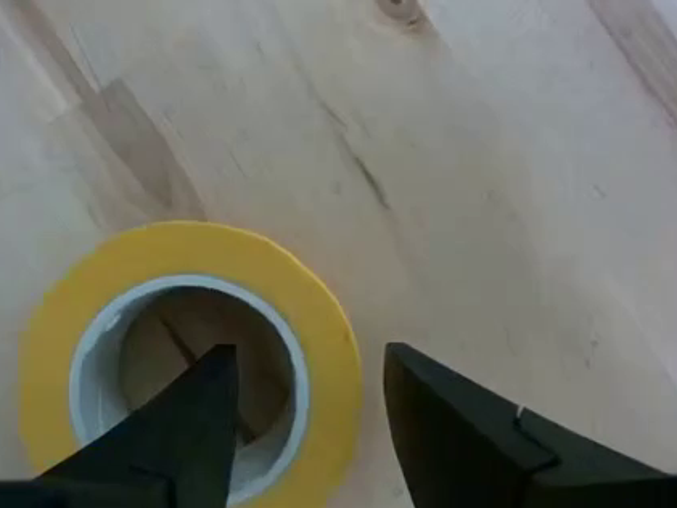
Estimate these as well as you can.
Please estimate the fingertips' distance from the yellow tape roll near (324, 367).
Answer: 0.009 metres in a straight line.
